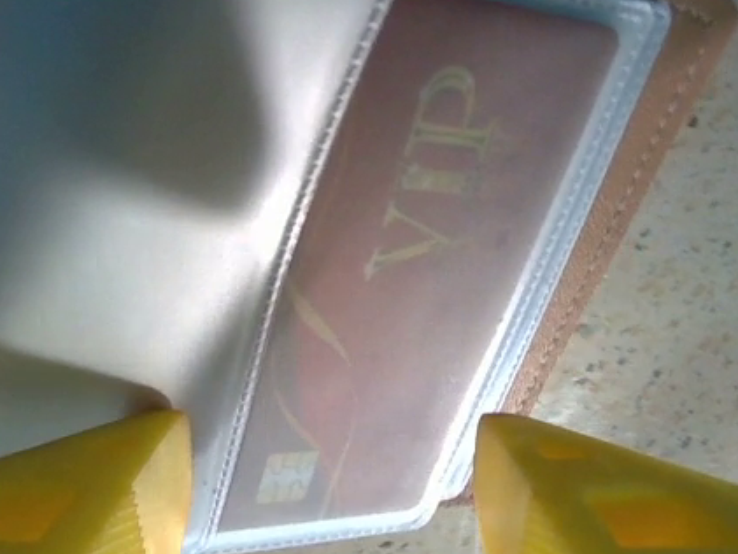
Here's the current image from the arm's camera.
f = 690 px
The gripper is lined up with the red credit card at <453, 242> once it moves 2 centimetres right and 2 centimetres up.
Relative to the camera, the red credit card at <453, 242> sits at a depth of 10 centimetres.
